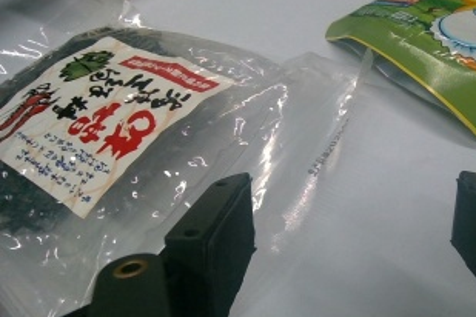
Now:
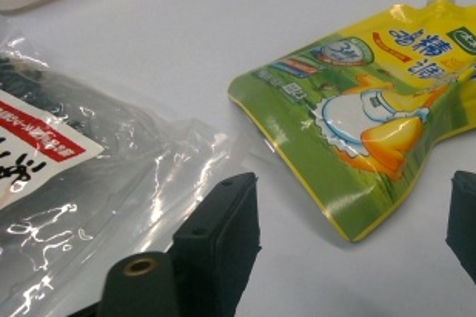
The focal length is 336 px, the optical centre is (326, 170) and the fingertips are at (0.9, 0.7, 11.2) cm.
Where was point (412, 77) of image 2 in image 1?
out of view
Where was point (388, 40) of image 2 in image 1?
out of view
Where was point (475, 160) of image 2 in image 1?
out of view
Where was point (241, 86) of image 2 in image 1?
[342, 26]
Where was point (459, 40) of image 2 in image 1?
out of view
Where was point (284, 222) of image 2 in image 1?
[409, 133]
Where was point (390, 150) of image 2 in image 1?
out of view
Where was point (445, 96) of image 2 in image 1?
out of view
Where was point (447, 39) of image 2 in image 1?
out of view
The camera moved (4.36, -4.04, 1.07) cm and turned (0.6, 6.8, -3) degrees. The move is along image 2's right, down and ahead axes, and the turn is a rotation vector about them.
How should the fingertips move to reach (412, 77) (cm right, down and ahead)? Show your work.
Match in image 1: out of view, so can't triangulate
Depth ≈ 20.6 cm
Right of the camera = (x - centre x) × depth / focal length = (412 - 326) × 20.6 / 336 = 5.3 cm
Down from the camera = (y - centre y) × depth / focal length = (77 - 170) × 20.6 / 336 = -5.7 cm
Offset = (right, down, depth) - fingertips = (5.3, -5.7, 20.6) - (0.9, 0.7, 11.2) = (4.4, -6.4, 9.4) cm
Is that point where the fingertips would close? no
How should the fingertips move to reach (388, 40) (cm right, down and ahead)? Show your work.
Match in image 1: out of view, so can't triangulate
Depth ≈ 23.8 cm
Right of the camera = (x - centre x) × depth / focal length = (388 - 326) × 23.8 / 336 = 4.4 cm
Down from the camera = (y - centre y) × depth / focal length = (40 - 170) × 23.8 / 336 = -9.2 cm
Offset = (right, down, depth) - fingertips = (4.4, -9.2, 23.8) - (0.9, 0.7, 11.2) = (3.5, -9.9, 12.6) cm
Is that point where the fingertips would close? no
